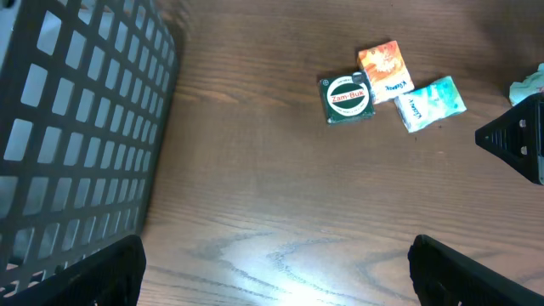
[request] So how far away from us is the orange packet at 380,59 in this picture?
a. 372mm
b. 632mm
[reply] a.
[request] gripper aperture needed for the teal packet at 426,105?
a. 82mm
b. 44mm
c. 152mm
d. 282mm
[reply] b.
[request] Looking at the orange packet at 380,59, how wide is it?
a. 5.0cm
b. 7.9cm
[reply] a.
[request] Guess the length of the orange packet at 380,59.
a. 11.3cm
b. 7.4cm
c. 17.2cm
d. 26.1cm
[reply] b.
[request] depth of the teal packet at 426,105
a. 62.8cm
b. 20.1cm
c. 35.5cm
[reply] c.
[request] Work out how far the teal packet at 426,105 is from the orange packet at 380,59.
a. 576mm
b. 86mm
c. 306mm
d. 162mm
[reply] b.
